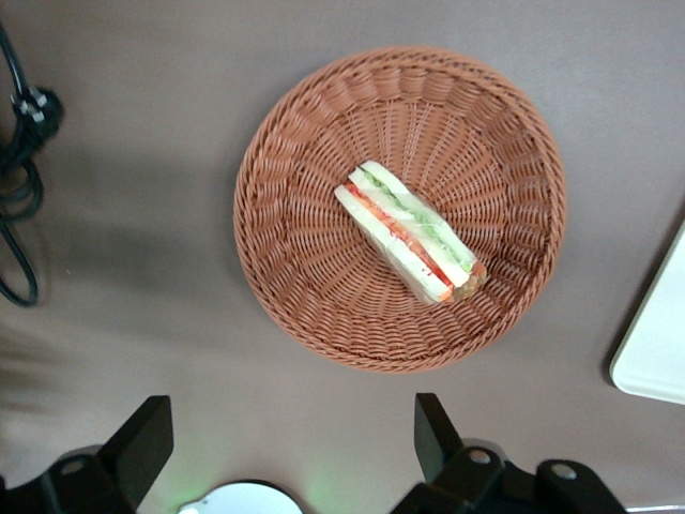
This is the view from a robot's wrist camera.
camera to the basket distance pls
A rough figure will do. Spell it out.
four hundred thirty-one millimetres
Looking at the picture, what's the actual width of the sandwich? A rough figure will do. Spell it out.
fifty-six millimetres
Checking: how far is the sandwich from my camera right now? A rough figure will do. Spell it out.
three hundred thirty-four millimetres
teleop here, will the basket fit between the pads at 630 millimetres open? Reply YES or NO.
YES
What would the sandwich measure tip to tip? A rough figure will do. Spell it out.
one hundred fifty-one millimetres
